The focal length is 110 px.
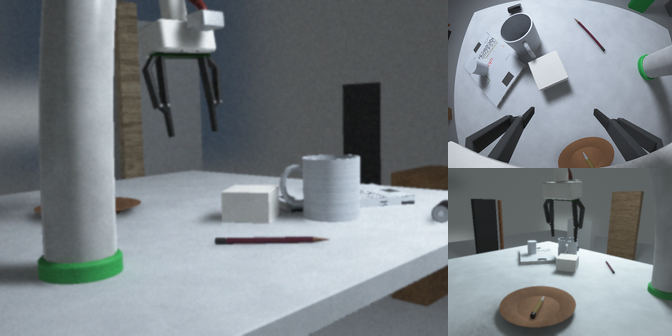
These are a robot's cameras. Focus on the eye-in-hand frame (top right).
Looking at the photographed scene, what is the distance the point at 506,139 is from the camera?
0.06 meters

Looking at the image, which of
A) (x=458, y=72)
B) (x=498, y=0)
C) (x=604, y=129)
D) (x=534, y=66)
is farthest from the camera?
(x=498, y=0)

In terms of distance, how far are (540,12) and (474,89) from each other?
0.36m

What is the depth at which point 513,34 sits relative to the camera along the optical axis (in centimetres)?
28.0

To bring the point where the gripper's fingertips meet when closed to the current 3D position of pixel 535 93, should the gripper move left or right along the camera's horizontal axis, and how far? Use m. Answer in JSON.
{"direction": "left", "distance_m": 0.076}

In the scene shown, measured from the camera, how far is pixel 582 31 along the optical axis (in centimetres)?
30.3

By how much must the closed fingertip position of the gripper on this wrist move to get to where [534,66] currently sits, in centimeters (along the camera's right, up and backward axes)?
(-6.8, 8.3, -9.5)

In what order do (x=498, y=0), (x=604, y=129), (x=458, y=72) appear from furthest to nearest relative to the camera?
(x=498, y=0)
(x=458, y=72)
(x=604, y=129)

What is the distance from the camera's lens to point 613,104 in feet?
0.94

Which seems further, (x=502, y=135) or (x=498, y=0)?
(x=498, y=0)

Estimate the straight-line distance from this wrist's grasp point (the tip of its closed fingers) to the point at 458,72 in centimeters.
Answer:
47.6

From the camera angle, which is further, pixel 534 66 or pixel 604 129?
pixel 604 129

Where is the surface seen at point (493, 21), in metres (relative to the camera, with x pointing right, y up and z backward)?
(-0.264, 0.249, -0.318)

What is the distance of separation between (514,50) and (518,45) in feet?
0.29

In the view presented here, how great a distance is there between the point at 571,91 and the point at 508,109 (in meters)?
0.20

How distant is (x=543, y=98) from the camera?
293 mm

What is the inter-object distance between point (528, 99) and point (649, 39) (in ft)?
1.64

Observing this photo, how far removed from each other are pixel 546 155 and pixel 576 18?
1.472 feet

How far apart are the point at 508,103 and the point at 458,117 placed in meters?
0.30

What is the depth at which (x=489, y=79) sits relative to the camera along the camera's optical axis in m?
0.29

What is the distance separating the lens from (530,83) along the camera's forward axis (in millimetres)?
297

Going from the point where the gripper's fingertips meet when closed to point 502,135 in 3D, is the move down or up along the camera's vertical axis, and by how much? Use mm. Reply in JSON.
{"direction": "down", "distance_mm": 129}

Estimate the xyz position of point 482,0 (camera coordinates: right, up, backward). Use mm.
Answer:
(-1433, 1543, -1182)

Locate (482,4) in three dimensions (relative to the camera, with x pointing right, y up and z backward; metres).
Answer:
(-1.399, 1.430, -1.173)

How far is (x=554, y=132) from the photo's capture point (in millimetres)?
286

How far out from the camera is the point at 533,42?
0.854 feet
